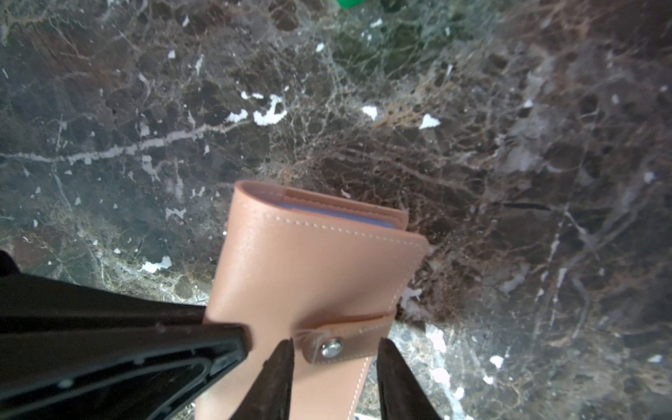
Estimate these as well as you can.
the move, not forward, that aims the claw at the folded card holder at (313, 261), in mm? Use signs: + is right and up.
-8, 36
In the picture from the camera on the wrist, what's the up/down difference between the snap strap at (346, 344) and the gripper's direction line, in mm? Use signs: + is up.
4
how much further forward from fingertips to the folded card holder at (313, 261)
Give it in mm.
6
